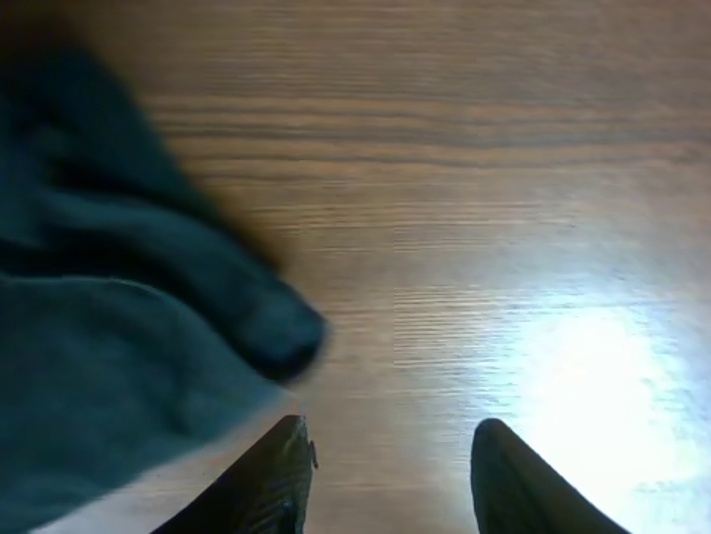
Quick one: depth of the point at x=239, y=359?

24 centimeters.

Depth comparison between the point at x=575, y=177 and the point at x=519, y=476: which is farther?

The point at x=575, y=177.

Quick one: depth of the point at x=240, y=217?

23 centimeters.

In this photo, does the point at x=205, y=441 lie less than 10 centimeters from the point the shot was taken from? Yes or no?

No.

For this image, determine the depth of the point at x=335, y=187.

23 centimeters.

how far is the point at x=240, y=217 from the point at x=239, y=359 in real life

7 centimeters.

